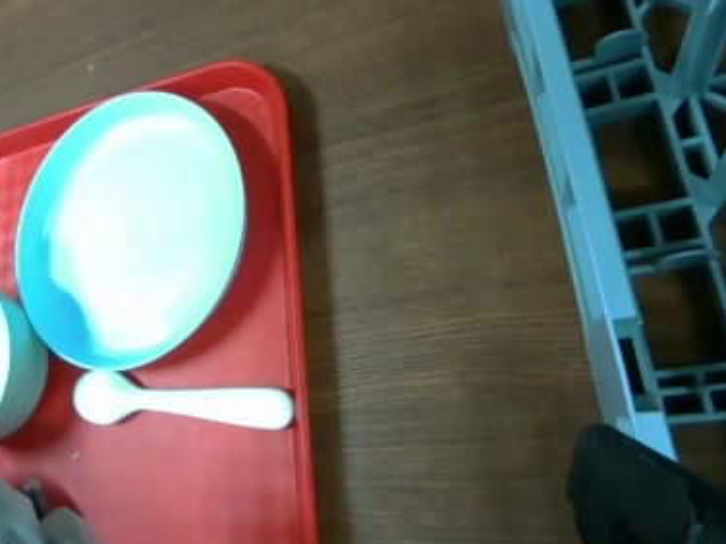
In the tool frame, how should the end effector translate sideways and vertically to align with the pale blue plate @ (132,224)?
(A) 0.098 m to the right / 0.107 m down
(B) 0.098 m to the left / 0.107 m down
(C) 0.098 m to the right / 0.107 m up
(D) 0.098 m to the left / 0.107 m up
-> (B)
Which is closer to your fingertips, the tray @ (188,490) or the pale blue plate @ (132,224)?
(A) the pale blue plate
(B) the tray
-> (B)
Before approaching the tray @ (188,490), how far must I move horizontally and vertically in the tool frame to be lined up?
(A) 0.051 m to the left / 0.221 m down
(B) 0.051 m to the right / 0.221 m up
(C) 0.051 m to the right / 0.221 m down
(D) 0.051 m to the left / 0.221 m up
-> (A)
